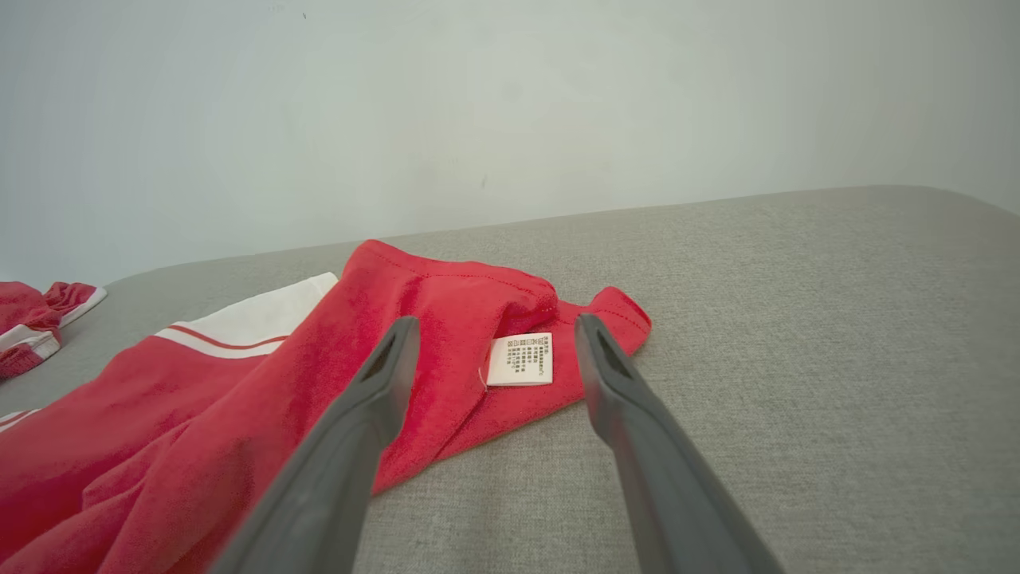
need width of the white care label at (522, 351)
Tell me briefly.

Probably around 3.1 cm.

Measure the red cloth at (111, 461) to the white care label at (522, 351), straight line. Answer in a sentence.

That's roughly 20.1 cm.

What's the camera's distance to the red cloth at (111, 461)? Tell me briefly.

Somewhere near 17.4 cm.

